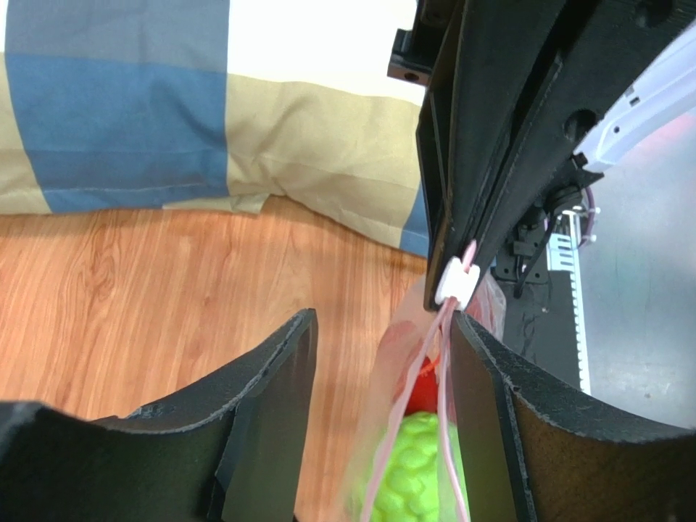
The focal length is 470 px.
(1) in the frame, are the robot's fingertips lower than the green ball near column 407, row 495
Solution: No.
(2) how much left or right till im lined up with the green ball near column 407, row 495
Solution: Close to 0.011 m right.
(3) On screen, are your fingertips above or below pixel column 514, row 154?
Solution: In the picture, the fingertips are below pixel column 514, row 154.
